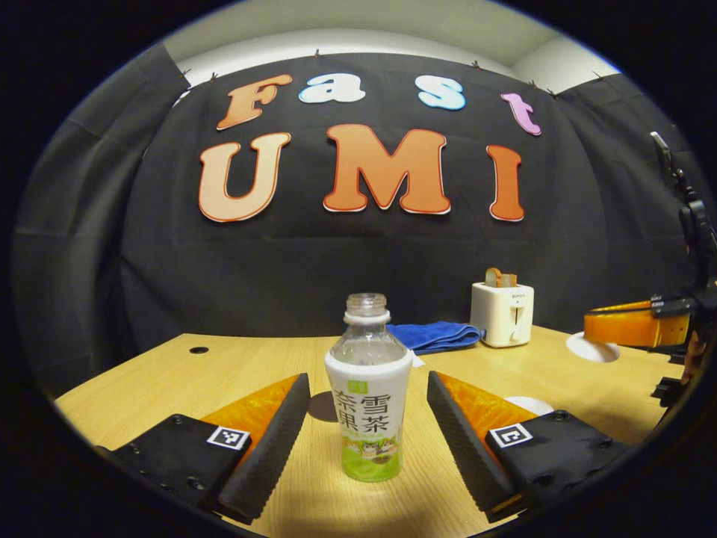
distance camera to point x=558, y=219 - 56.2 cm.
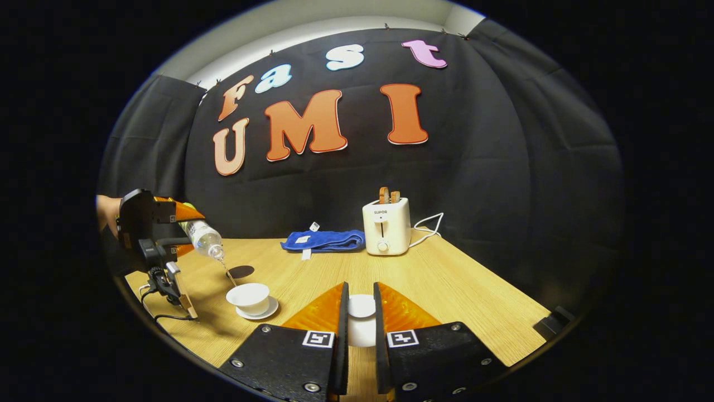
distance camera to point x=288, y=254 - 57.7 cm.
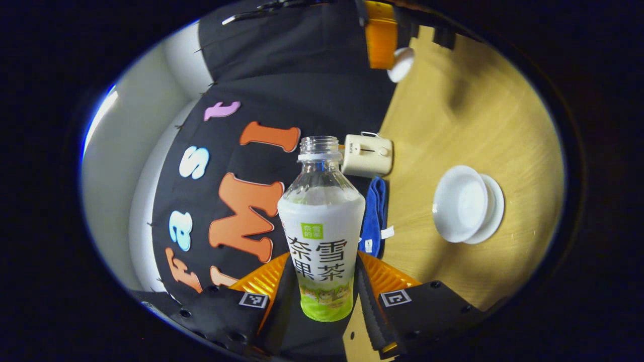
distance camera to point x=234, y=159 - 70.9 cm.
